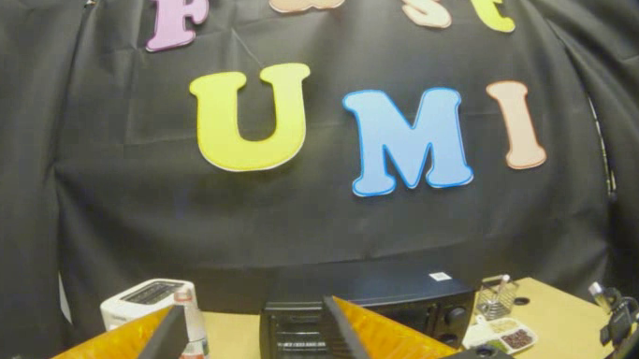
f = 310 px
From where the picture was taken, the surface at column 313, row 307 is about 417 millimeters away.
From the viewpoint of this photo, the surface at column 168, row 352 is 98 millimeters away.
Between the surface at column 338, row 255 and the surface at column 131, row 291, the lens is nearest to the surface at column 131, row 291.
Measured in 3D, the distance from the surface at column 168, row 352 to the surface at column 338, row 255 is 684 millimeters.
